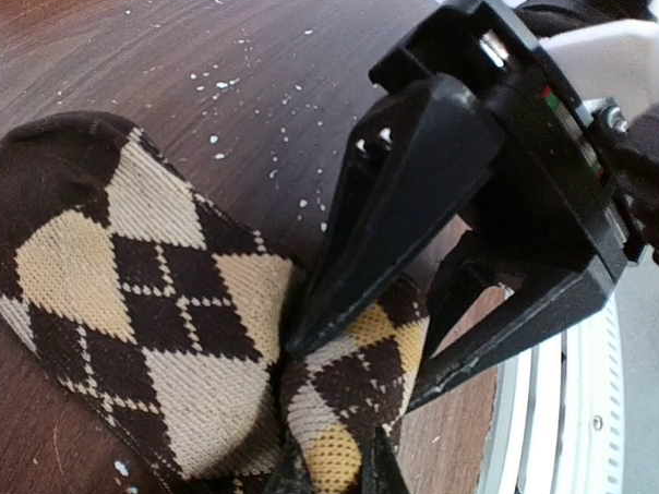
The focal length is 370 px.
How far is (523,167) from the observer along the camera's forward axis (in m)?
0.081

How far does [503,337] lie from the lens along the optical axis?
9.3 cm

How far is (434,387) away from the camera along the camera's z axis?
100mm

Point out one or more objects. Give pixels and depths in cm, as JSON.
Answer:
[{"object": "desk", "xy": [138, 60], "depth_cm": 15.3}, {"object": "socks", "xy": [138, 311], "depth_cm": 9.3}]

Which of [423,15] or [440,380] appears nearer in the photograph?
[440,380]

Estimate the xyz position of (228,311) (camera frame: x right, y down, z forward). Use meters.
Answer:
(-0.029, 0.018, 0.101)

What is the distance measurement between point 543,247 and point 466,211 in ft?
0.115

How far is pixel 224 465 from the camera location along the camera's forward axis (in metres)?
0.083

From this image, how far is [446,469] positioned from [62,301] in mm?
144

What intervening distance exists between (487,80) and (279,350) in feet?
0.299

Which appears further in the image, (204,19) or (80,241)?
(204,19)

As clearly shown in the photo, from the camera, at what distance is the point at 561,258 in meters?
0.092

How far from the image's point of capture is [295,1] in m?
0.252

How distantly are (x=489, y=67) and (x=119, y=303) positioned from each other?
11.9 centimetres

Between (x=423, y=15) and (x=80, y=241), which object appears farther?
(x=423, y=15)

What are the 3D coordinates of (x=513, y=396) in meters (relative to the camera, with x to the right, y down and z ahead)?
(0.088, 0.071, 0.151)

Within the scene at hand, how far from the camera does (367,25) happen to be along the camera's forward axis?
0.281m

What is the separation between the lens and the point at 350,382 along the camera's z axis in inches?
3.24
